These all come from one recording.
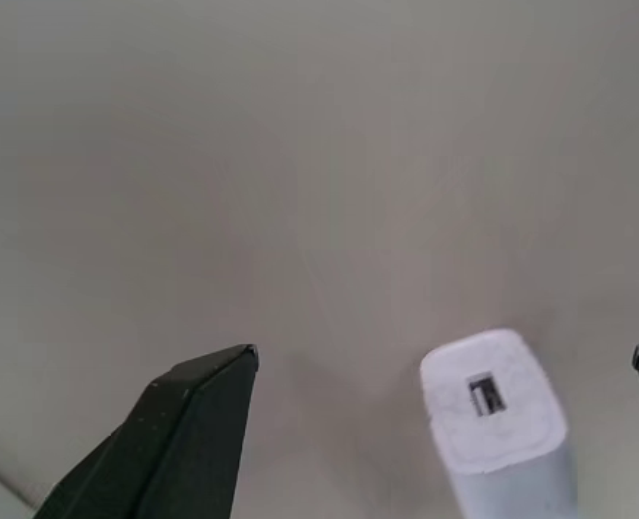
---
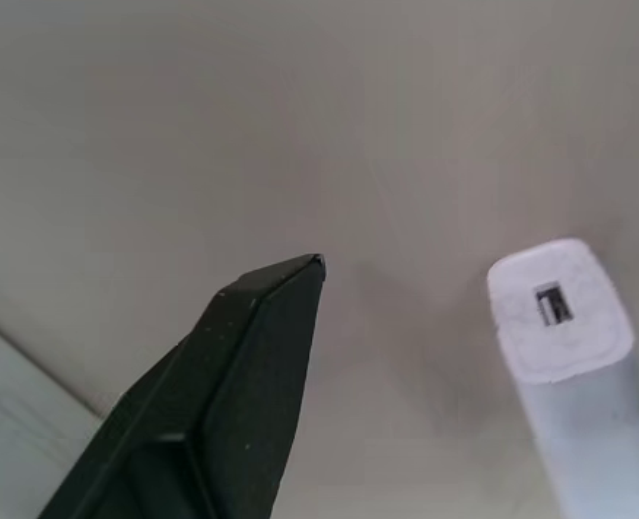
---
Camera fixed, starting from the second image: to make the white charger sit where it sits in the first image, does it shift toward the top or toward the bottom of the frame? toward the bottom
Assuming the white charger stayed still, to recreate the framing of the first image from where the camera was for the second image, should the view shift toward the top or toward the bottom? toward the top
